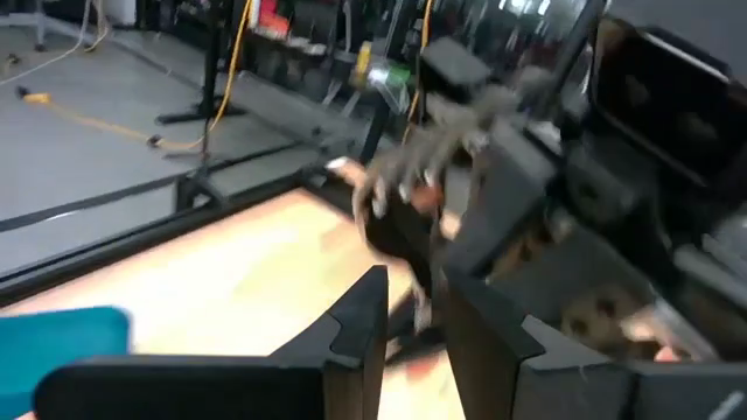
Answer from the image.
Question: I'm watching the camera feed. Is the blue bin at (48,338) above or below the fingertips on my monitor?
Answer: below

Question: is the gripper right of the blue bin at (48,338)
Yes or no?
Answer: yes

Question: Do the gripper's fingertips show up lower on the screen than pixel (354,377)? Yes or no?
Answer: no

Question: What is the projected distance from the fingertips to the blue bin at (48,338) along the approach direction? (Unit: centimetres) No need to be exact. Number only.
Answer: 11

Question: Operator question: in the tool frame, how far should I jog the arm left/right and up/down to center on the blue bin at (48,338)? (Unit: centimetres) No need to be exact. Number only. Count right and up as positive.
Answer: (-23, -11)

